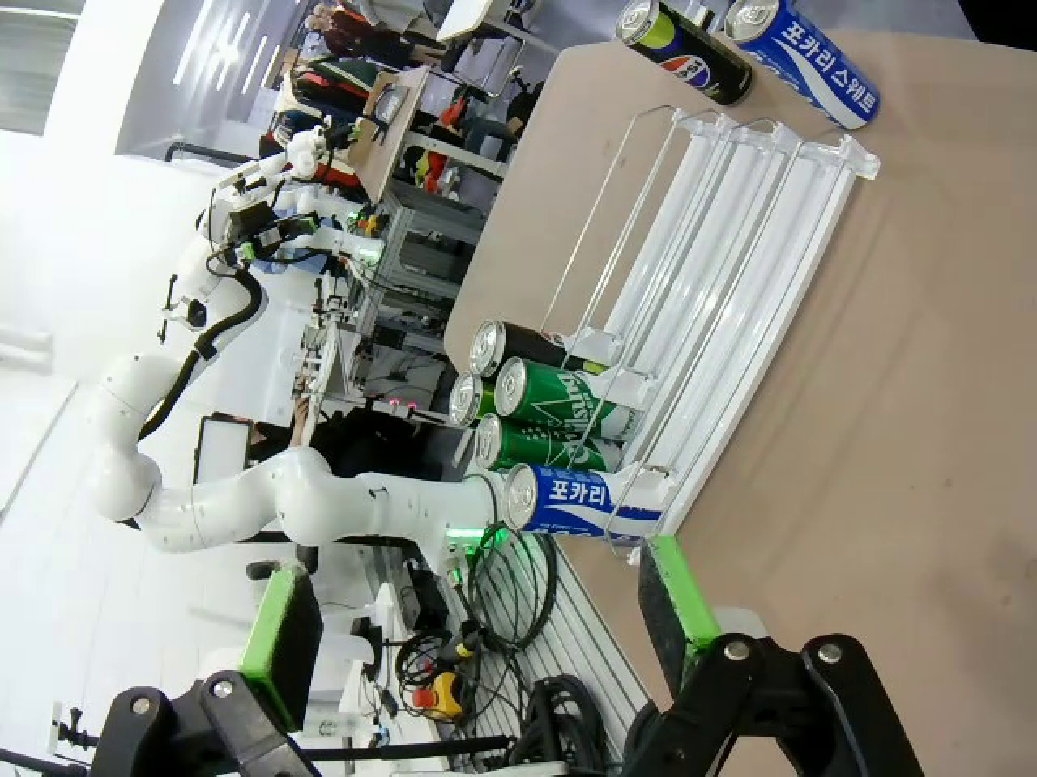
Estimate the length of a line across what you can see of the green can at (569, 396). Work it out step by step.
True size ≈ 5.0 cm
Opposite edges: (561, 429), (575, 373)
Apparent size = √((575 - 561)² + (429 - 373)²) = 58 px
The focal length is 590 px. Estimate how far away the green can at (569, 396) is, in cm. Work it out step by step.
Distance = focal length · true size / apparent size = 590 · 5.0 / 58 = 50.9 cm
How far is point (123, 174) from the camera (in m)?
3.096
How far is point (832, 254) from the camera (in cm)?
39.5
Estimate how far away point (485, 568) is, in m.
1.049
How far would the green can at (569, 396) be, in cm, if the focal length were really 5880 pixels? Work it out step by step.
Distance = focal length · true size / apparent size = 5880 · 5.0 / 58 = 506.9 cm
